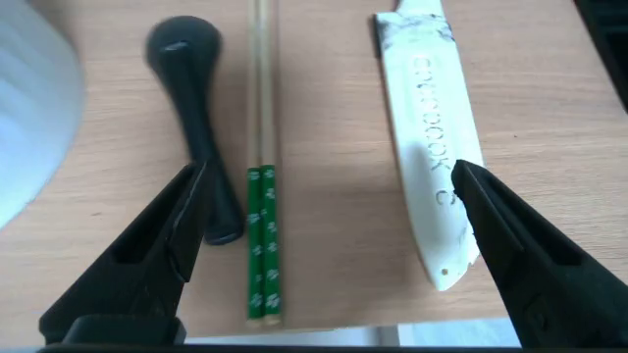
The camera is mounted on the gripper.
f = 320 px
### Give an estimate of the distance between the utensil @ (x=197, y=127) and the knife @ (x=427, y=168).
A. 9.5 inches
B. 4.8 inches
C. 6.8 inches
B. 4.8 inches

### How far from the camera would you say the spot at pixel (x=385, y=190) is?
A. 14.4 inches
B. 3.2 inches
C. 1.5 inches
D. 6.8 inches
D. 6.8 inches

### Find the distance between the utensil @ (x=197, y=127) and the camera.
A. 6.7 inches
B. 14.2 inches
A. 6.7 inches

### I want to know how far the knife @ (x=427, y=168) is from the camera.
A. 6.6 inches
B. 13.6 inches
A. 6.6 inches

